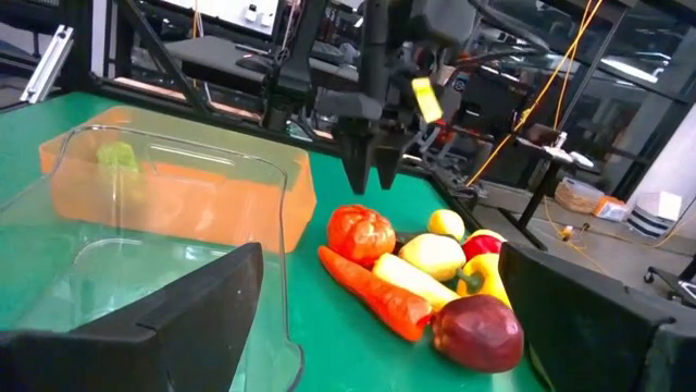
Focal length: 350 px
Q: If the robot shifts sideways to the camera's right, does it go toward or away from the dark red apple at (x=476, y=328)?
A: toward
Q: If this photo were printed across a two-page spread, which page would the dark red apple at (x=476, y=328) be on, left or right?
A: right
